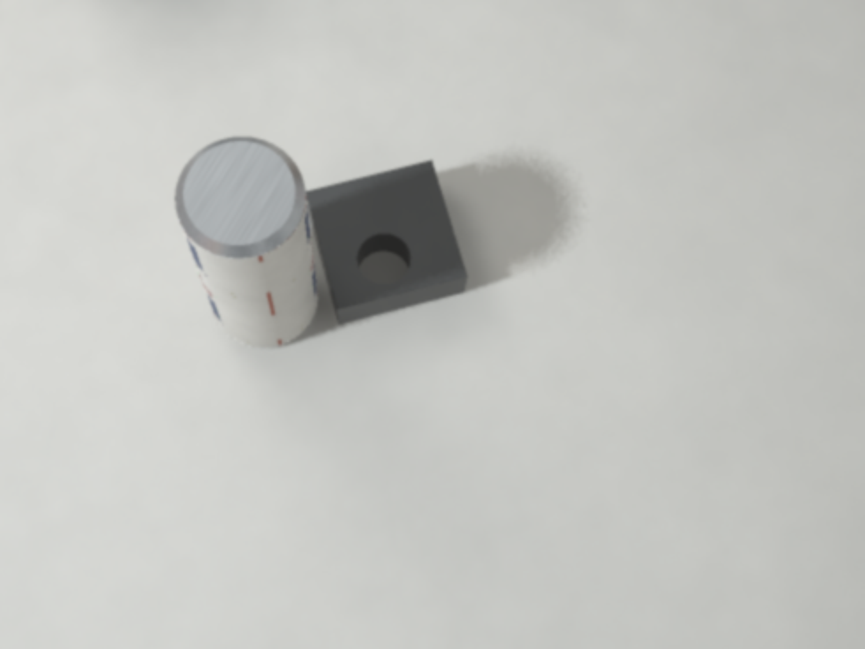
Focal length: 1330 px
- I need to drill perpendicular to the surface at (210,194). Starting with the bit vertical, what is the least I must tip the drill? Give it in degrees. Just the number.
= 0
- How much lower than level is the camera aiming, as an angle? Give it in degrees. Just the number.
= 72
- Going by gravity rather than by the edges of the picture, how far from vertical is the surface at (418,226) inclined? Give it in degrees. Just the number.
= 90
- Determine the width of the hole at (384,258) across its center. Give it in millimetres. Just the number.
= 26
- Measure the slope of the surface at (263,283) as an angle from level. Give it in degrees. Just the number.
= 90
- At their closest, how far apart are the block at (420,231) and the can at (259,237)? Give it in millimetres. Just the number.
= 6
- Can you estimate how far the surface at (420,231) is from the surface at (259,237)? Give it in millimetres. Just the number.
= 136
